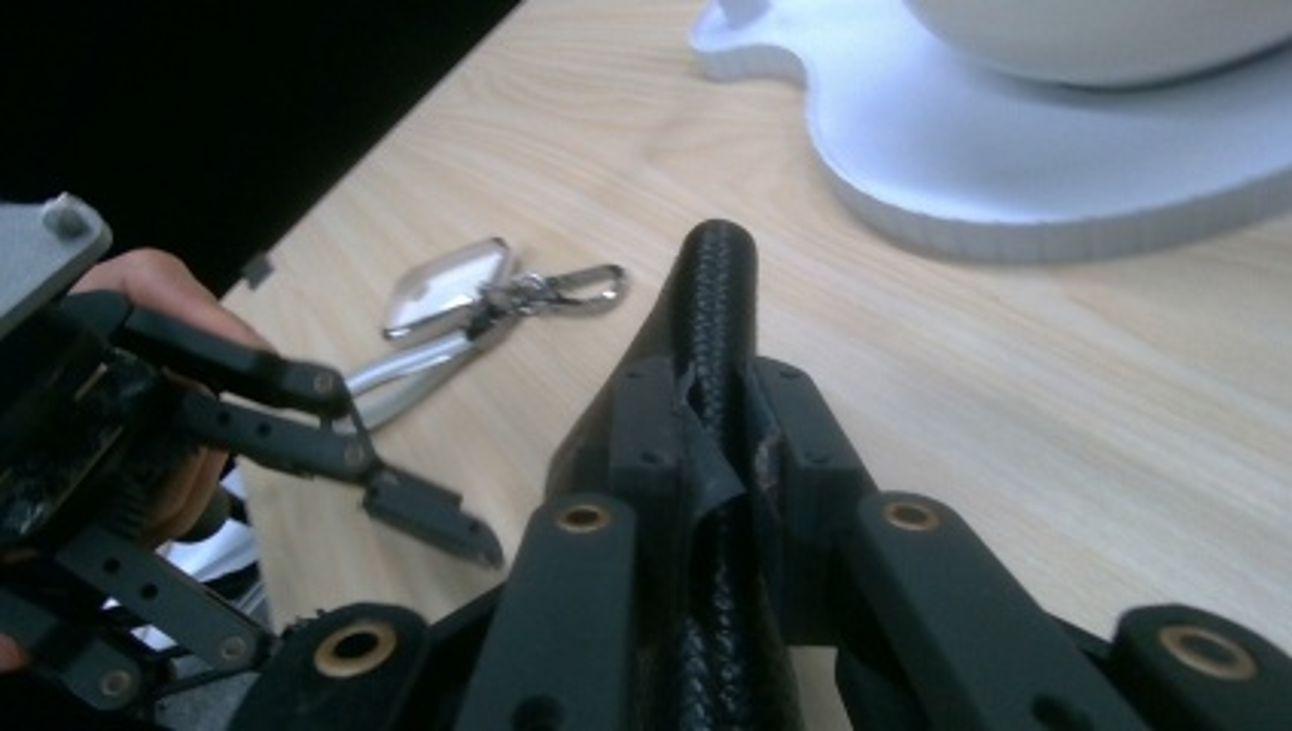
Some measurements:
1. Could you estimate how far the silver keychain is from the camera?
Approximately 288 millimeters.
